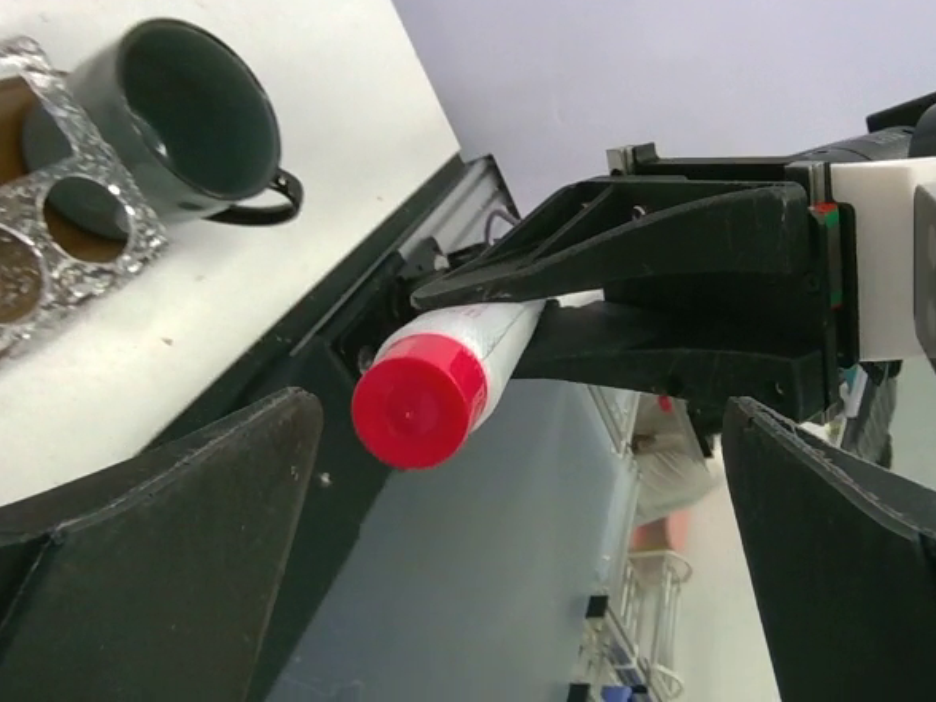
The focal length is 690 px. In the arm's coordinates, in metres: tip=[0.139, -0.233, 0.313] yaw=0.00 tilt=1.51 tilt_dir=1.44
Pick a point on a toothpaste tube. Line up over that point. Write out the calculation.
Toothpaste tube: pixel (433, 379)
Going straight down, the gripper lands at: (470, 416)
Offset right in the picture ~ -0.011 m
Offset up in the picture ~ 0.005 m
Picture right, in the arm's axes = (cos(yaw), sin(yaw)) = (cos(0.00), sin(0.00)) = (1.000, 0.000)
Picture up, in the arm's axes = (-sin(yaw), cos(yaw)) = (0.000, 1.000)
Move = offset right * picture right + offset up * picture up = -0.011 * (1.000, 0.000) + 0.005 * (0.000, 1.000) = (-0.011, 0.005) m
New position = tip + move = (0.139, -0.233) + (-0.011, 0.005) = (0.128, -0.228) m
Distance to move = sqrt((-0.011)**2 + 0.005**2) = 0.012 m
Lined up already (within 0.02 m)? 0.012 < 0.02, so yes
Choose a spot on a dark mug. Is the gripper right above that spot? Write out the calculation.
Dark mug: pixel (166, 89)
Going straight down, the gripper lands at: (470, 416)
Offset right in the picture ~ 0.006 m, after correcting for the viewing angle (in raw pixels, the point is left of the landing spot)
Offset up in the picture ~ 0.224 m
Picture right, in the arm's axes = (cos(yaw), sin(yaw)) = (cos(0.00), sin(0.00)) = (1.000, 0.000)
Picture up, in the arm's axes = (-sin(yaw), cos(yaw)) = (0.000, 1.000)
Move = offset right * picture right + offset up * picture up = 0.006 * (1.000, 0.000) + 0.224 * (0.000, 1.000) = (0.006, 0.224) m
New position = tip + move = (0.139, -0.233) + (0.006, 0.224) = (0.145, -0.009) m
Distance to move = sqrt(0.006**2 + 0.224**2) = 0.224 m
Lined up (within 0.02 m)? 0.224 >= 0.02, so no
